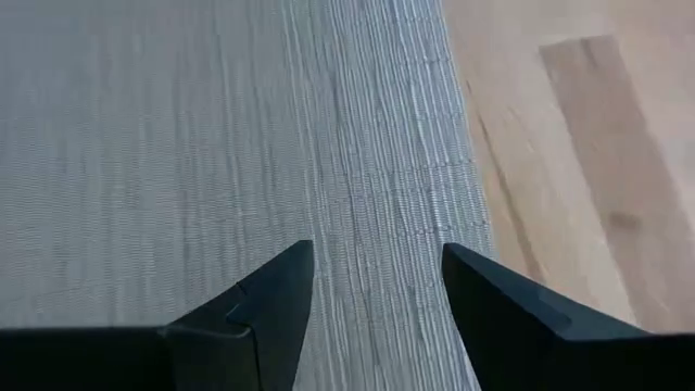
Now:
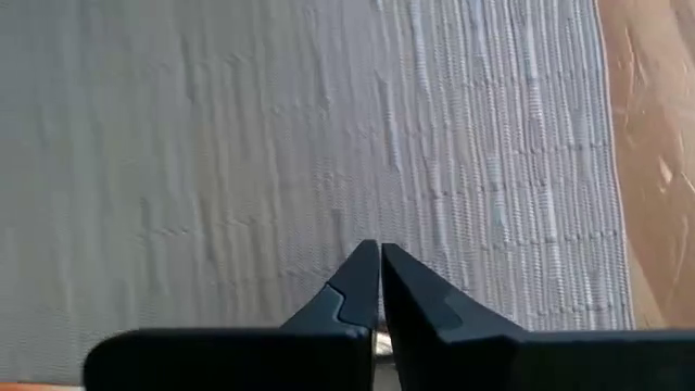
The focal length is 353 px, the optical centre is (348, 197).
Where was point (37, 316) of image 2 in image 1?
out of view
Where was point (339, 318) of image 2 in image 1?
on the gripper
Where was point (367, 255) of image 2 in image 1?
on the gripper
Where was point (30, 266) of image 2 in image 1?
out of view
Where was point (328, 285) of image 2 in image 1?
on the gripper
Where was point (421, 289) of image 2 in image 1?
on the gripper
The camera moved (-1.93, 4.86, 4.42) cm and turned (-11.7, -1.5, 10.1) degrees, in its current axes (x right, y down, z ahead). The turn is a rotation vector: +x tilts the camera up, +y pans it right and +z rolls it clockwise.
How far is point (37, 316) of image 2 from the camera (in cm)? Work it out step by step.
In image 1: out of view, so can't triangulate
Depth ≈ 12.3 cm
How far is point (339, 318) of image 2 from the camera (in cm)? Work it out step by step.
In image 1: it moves with the camera, so can't triangulate
Depth ≈ 6.0 cm
